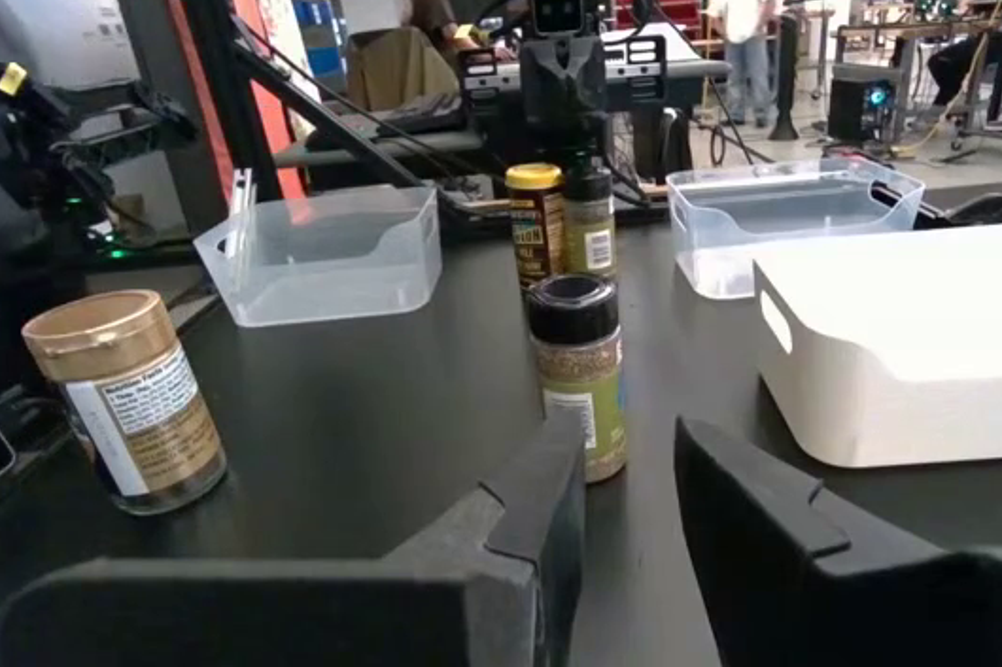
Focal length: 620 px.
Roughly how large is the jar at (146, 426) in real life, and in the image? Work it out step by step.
True size ≈ 12.1 cm
Edges: (83, 299), (185, 504)
Size in the image = √((185 - 83)² + (504 - 299)²) = 229 px
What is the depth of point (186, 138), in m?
1.026
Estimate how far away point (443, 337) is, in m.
0.510
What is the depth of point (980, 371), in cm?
28.9
